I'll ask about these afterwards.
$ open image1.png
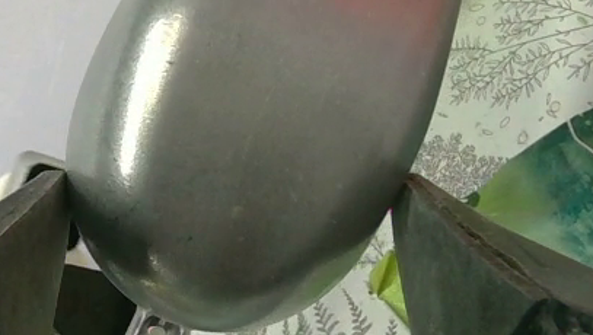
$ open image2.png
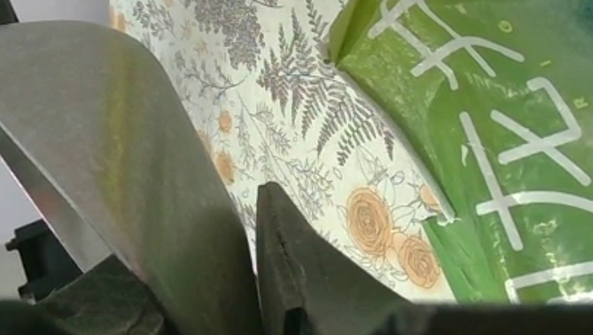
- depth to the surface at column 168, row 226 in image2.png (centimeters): 10.4
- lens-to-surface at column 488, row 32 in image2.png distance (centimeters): 16.8
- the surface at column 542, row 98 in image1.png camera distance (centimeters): 35.9
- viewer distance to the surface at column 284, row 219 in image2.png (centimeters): 11.3
